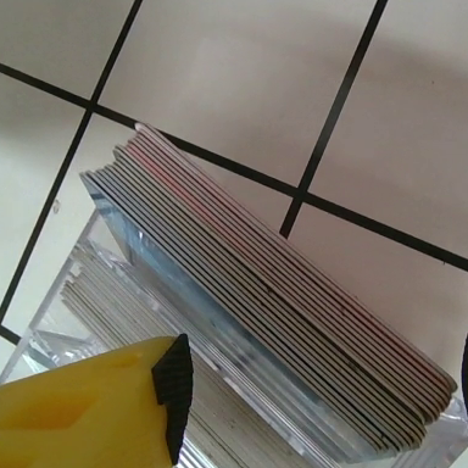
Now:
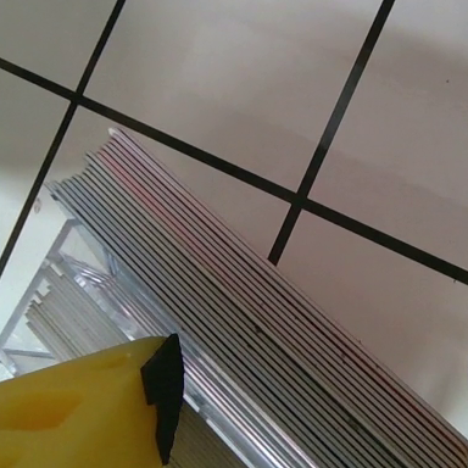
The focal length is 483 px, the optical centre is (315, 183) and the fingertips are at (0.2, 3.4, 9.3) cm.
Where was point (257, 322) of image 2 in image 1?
[270, 284]
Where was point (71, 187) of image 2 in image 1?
[104, 175]
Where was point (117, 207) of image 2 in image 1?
[146, 192]
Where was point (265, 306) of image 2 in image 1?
[276, 272]
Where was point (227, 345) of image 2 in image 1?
[244, 305]
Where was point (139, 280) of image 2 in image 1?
[167, 254]
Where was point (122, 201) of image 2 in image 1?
[149, 185]
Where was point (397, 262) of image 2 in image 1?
[391, 247]
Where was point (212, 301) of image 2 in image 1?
[231, 269]
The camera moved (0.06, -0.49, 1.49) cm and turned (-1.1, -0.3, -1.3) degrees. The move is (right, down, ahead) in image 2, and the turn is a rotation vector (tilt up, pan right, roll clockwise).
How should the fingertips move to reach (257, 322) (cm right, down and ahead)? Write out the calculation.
In image 1: (270, 284)
Lens distortion: small
Corrected for the turn = (270, 284) rotated by (1.1, 0.3, 1.3) degrees = (271, 273)
Parallax in y = 273 - 322 = -49 px
Pixels from centre = 273 - 183 = 90 px
Depth = (focal length * move down - pixels from centre * move ahead) / parallax = (483 * (-0.49) - 90 * 1.49) / (-49) = (-236.67 - 134.1) / (-49) = -370.77 / (-49) = 7.6 cm
Right of the camera = (x - centre x) * depth / focal length = (257 - 315) * 7.6 / 483 = -0.9 cm
Down from the camera = (y - centre y) * depth / focal length = (322 - 183) * 7.6 / 483 = 2.2 cm
Offset = (right, down, depth) - fingertips = (-0.9, 2.2, 7.6) - (0.2, 3.4, 9.3) = (-1.1, -1.2, -1.7) cm
Between the fingers? no
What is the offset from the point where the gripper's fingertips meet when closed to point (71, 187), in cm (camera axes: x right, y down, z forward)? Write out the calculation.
In image 1: (104, 175)
Lens distortion: small
Corrected for the turn = (104, 175) rotated by (1.1, 0.3, 1.3) degrees = (107, 161)
Parallax in x = 107 - 71 = 36 px
Pixels from centre = 107 - 315 = -208 px
Depth = (focal length * move right - pixels from centre * move ahead) / parallax = (483 * 0.06 - (-208) * 1.49) / 36 = (28.98 - (-309.92)) / 36 = 338.9 / 36 = 9.4 cm
Right of the camera = (x - centre x) * depth / focal length = (71 - 315) * 9.4 / 483 = -4.7 cm
Down from the camera = (y - centre y) * depth / focal length = (187 - 183) * 9.4 / 483 = 0.1 cm
Offset = (right, down, depth) - fingertips = (-4.7, 0.1, 9.4) - (0.2, 3.4, 9.3) = (-4.9, -3.3, 0.1) cm
Between the fingers? no
